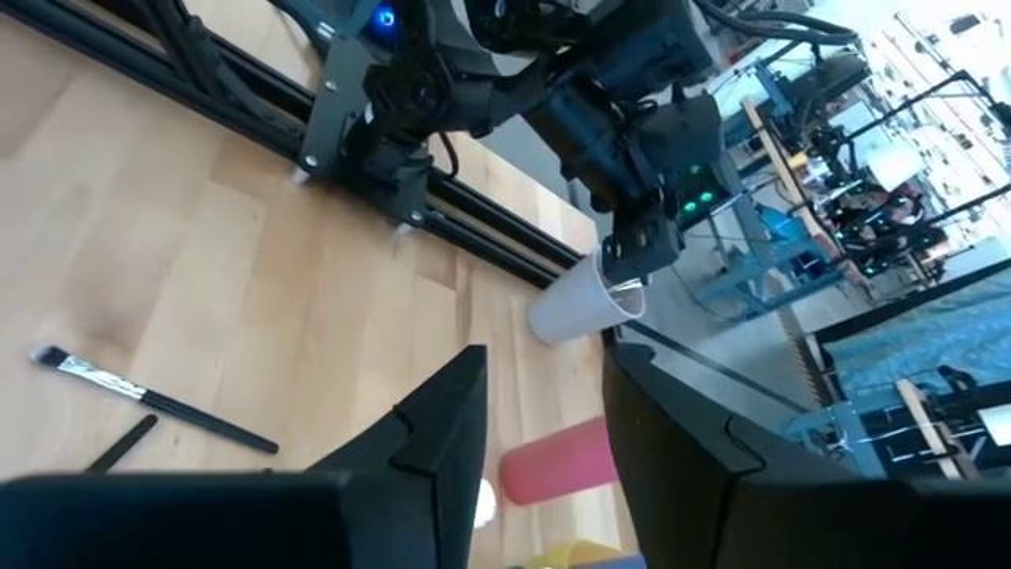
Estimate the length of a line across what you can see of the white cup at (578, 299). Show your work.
Real size ≈ 7.1 cm
Opposite edges: (560, 276), (602, 329)
Size in the image = √((602 − 560)² + (329 − 276)²) = 68 px
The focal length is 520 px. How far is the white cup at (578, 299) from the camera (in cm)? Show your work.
Distance = focal length × real size ÷ size in the image = 520 × 7.1 ÷ 68 = 54.3 cm
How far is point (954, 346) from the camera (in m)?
3.983
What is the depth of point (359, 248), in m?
0.451
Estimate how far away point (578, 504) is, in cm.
49.6
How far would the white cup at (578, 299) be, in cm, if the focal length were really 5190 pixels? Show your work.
Distance = focal length × real size ÷ size in the image = 5190 × 7.1 ÷ 68 = 541.9 cm
